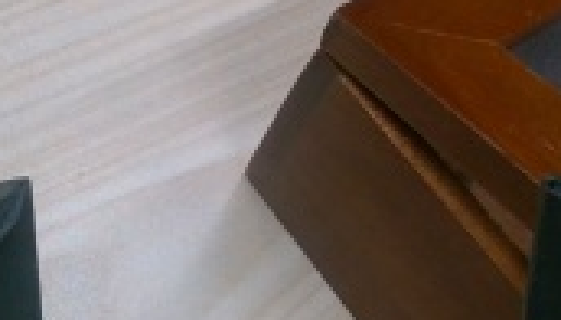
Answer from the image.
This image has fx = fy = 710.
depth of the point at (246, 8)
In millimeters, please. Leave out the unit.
214
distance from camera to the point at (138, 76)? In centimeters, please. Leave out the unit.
19
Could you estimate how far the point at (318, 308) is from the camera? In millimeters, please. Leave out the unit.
173
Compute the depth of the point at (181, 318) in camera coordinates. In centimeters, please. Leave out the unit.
16
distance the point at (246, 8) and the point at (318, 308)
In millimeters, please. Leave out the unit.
94
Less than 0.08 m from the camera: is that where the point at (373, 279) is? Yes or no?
no
